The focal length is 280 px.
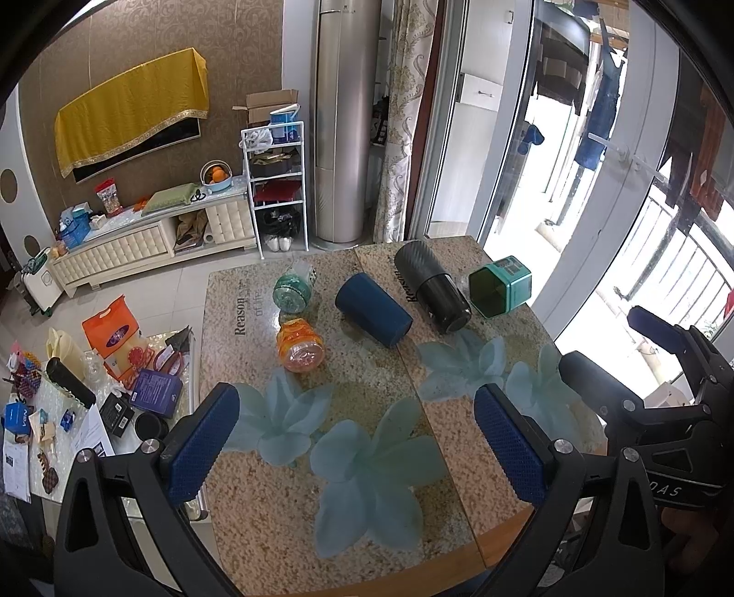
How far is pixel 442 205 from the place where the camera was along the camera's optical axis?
68.96 inches

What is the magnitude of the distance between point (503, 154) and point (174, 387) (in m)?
1.387

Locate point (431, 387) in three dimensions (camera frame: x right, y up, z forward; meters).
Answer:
(0.105, -0.123, 0.401)

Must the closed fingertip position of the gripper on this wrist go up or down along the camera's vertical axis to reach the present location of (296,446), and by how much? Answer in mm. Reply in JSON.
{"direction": "down", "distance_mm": 150}

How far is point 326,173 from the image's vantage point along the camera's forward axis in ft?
4.807

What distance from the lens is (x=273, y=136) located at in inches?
47.21

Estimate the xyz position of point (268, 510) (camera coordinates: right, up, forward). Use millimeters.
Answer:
(-115, -254, 266)

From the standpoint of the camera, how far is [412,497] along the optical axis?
0.954 feet

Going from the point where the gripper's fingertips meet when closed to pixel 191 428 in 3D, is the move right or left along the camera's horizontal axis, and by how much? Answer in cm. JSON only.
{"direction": "left", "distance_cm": 5.7}

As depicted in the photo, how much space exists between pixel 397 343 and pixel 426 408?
0.118 m

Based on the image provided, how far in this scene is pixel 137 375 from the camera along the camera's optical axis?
0.620m

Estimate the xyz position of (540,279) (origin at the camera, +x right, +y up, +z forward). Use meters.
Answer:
(1.334, 0.190, 1.785)

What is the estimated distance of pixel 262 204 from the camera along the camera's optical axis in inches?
58.78

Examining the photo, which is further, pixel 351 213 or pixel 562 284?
pixel 351 213

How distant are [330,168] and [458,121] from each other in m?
0.797

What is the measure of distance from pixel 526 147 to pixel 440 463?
1.776 metres

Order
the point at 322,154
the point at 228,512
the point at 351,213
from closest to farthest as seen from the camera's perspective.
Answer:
the point at 228,512
the point at 322,154
the point at 351,213

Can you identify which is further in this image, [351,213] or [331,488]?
[351,213]

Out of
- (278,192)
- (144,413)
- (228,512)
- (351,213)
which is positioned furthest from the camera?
(351,213)

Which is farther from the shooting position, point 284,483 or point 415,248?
point 415,248

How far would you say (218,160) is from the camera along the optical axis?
146.4cm

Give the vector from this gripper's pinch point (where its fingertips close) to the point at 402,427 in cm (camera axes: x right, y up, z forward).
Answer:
(5.6, -13.2, 22.7)

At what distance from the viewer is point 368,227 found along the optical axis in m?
1.886

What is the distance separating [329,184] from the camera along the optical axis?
1506 millimetres

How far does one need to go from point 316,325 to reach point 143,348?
1.991ft

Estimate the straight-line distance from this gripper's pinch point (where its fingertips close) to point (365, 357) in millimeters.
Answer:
304

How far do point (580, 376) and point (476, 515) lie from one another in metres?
0.297
